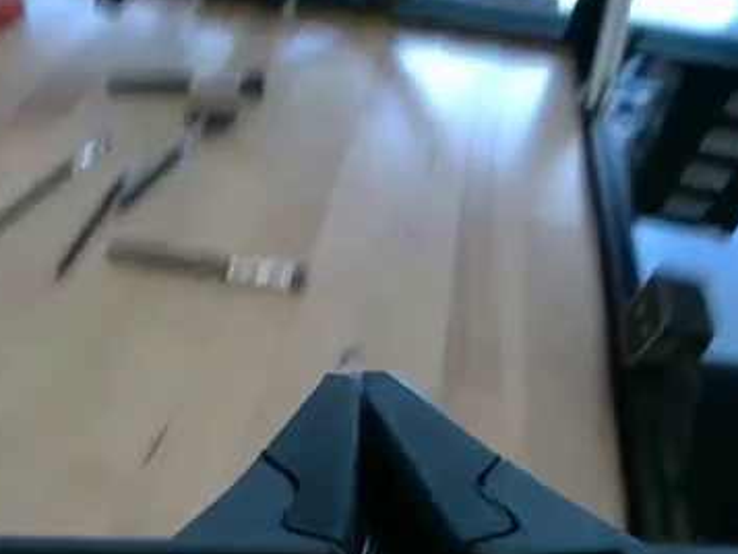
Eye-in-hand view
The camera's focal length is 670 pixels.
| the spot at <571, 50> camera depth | 29.7 inches. |
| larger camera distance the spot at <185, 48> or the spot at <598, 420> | The spot at <185, 48>. |
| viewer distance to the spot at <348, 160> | 21.3 inches. |
